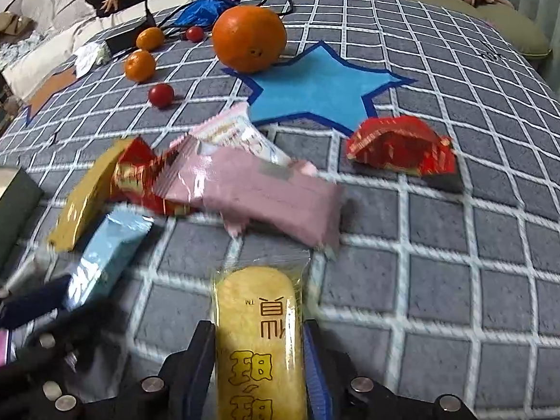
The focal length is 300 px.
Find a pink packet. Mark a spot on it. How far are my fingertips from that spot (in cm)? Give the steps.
Where the fingertips would meet: pixel (260, 333), depth ≈ 12.9 cm
Pink packet: pixel (229, 180), depth ≈ 13.8 cm
Forward = object depth − fingertip depth = 13.8 − 12.9 = 0.9 cm
Right of the fingertips ≈ -1.5 cm
Down from the fingertips ≈ -7.0 cm
Distance = √(forward² + right² + down²) = √(0.9² + (-1.5)² + (-7.0)²) = 7.2 cm
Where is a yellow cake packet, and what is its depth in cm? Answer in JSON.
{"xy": [258, 300], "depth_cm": 12.3}
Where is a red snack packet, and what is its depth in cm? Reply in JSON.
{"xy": [399, 144], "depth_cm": 13.7}
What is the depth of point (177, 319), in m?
0.138
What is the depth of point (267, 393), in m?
0.104
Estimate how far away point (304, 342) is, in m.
0.108
